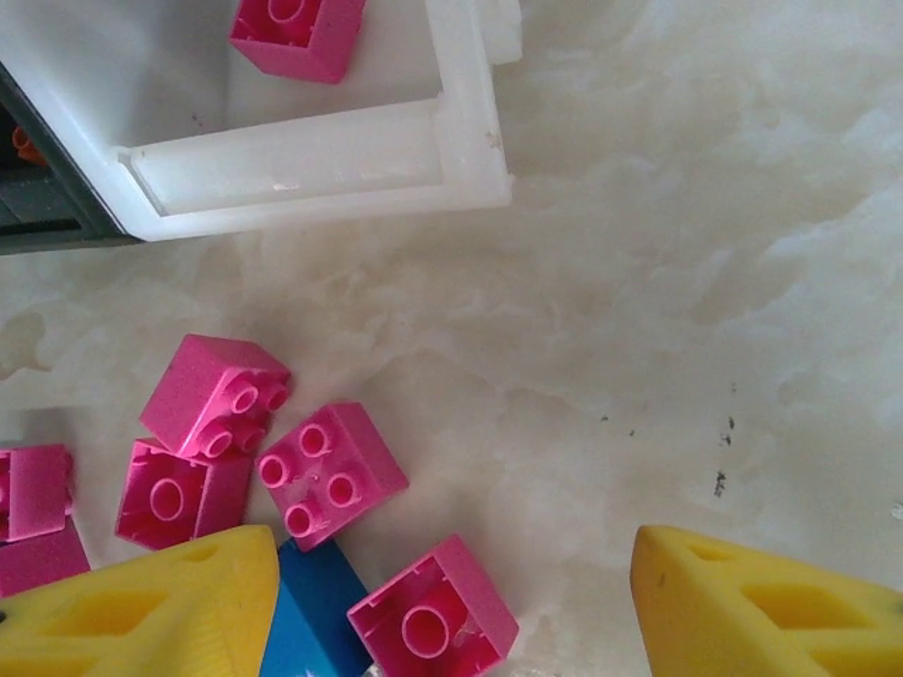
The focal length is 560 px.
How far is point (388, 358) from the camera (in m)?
0.177
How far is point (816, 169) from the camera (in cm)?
14.4
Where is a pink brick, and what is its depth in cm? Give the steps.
Pixel: (330, 471)
Endpoints: (276, 505), (380, 437)
Span in the image = √((380 − 276)² + (505 − 437)²) = 124 px
Real span ≈ 3.6 cm
Distance = focal length × real span ÷ span in the image = 560 × 3.6 ÷ 124 = 16.3 cm
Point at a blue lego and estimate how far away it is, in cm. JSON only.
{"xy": [312, 642], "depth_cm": 14.2}
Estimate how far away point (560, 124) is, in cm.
16.6
